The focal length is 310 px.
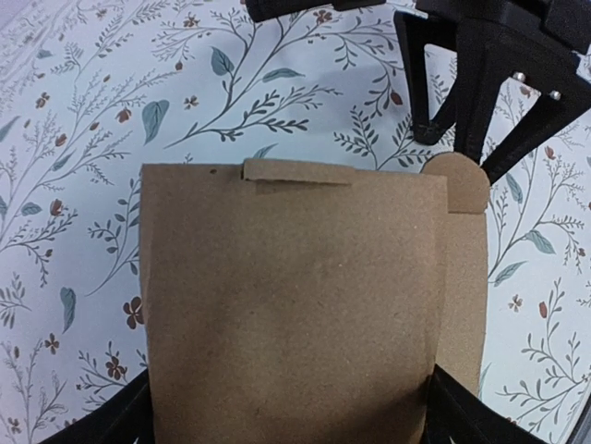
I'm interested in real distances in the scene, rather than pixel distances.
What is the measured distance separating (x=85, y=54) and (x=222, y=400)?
0.284 m

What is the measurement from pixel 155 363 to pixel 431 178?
0.296 feet

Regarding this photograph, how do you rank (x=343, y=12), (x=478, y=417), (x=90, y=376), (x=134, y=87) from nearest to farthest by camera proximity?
1. (x=478, y=417)
2. (x=90, y=376)
3. (x=134, y=87)
4. (x=343, y=12)

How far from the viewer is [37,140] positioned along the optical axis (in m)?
0.184

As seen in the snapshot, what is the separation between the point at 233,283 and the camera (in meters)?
0.074

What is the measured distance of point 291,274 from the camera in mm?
76

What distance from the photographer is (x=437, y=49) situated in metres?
0.205

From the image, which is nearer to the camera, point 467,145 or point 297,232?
point 297,232

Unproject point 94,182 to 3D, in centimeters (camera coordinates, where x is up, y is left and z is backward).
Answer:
(2.2, 12.7, -17.3)

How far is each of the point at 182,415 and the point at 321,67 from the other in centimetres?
20.5

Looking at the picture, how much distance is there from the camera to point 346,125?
183mm

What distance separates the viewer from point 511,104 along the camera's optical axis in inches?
7.60

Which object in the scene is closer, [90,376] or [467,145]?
[467,145]

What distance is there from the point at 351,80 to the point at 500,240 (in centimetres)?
14.0

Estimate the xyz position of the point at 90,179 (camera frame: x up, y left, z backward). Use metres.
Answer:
(0.024, 0.130, -0.174)

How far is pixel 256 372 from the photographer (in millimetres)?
71

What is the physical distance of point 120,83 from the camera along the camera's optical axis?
0.641 ft

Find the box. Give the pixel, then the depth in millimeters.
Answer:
[286, 305], 74 millimeters
